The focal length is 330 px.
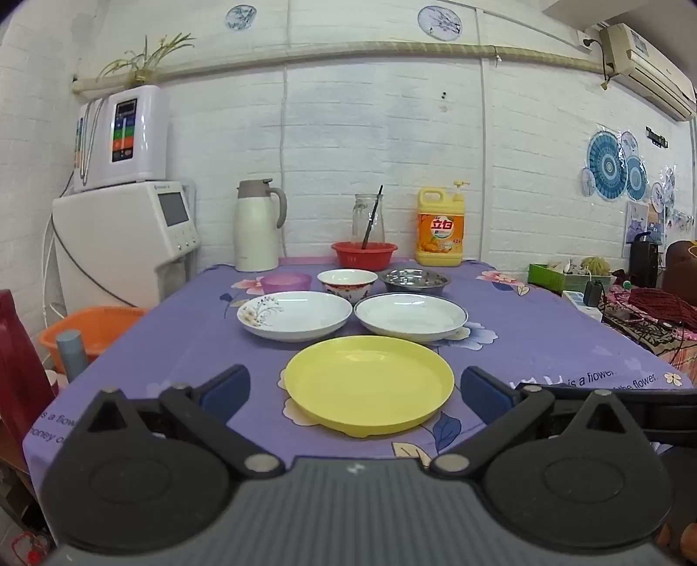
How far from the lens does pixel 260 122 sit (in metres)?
0.874

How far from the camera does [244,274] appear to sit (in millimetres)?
819

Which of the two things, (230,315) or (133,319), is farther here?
(133,319)

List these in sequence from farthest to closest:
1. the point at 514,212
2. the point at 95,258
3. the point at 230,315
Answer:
the point at 514,212
the point at 95,258
the point at 230,315

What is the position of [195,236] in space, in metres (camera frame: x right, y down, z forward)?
(-0.502, -0.163, 0.892)

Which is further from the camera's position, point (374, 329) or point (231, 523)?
point (374, 329)

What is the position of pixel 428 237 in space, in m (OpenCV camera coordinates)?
(0.201, -0.153, 0.929)

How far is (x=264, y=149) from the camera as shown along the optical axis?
90.1 cm

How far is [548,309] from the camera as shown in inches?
22.57

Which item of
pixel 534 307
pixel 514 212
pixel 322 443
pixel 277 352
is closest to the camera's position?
pixel 322 443

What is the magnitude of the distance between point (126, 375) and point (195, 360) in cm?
9.9

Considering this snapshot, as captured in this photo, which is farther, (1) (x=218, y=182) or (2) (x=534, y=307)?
(1) (x=218, y=182)

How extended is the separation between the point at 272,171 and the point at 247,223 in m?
0.209

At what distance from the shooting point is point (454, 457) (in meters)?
0.062

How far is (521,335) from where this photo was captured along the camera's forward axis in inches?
18.34

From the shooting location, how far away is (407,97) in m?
0.903

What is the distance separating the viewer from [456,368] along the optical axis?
1.234ft

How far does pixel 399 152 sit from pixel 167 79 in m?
0.823

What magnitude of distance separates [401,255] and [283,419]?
820 mm

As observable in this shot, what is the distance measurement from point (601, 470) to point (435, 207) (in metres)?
0.919

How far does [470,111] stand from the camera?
934mm

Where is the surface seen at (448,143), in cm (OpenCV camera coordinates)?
(29.0, -47.6, 96.0)

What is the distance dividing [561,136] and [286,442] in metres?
1.340
